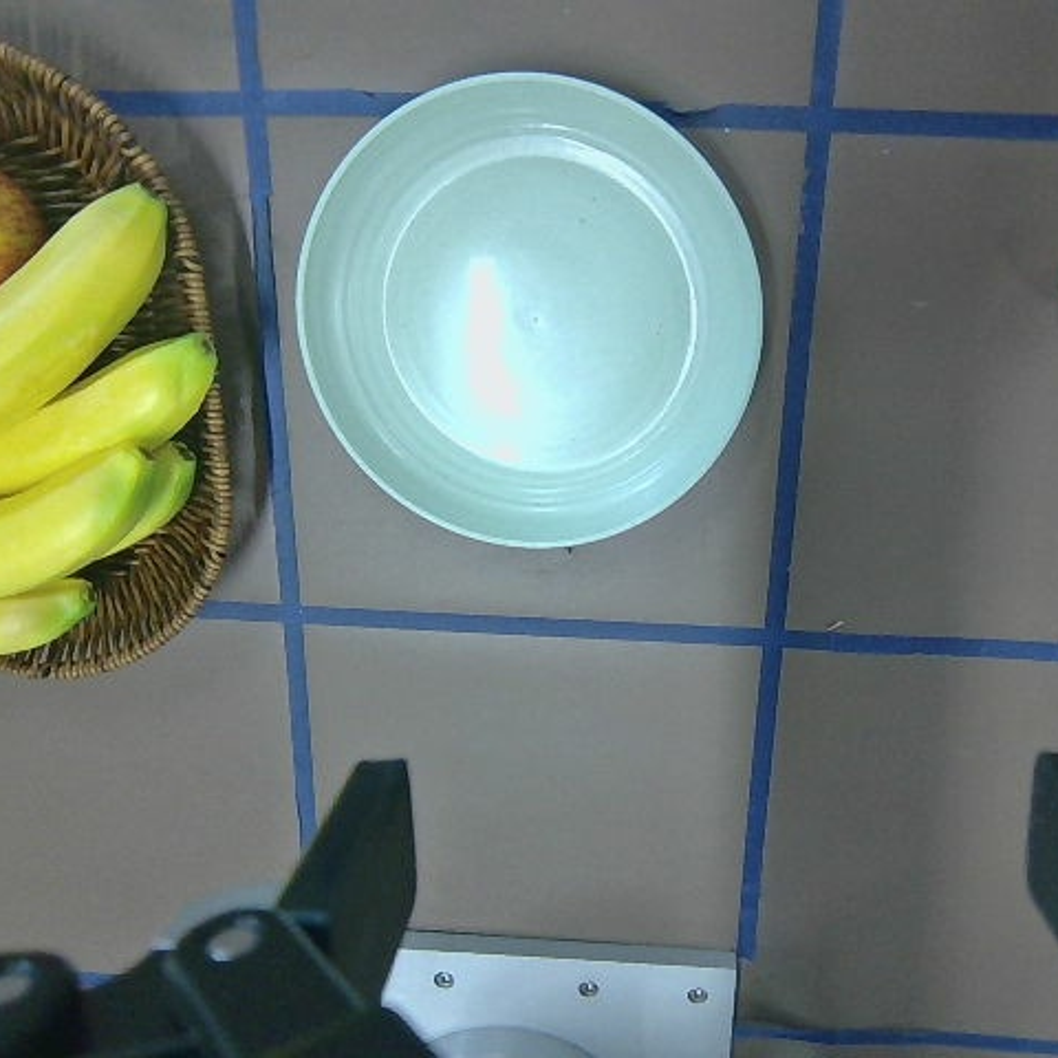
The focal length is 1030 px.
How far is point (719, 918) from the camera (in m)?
0.56
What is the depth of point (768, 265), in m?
0.45
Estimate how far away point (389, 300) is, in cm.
44.8
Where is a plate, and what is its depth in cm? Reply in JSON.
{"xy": [530, 309], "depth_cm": 44.9}
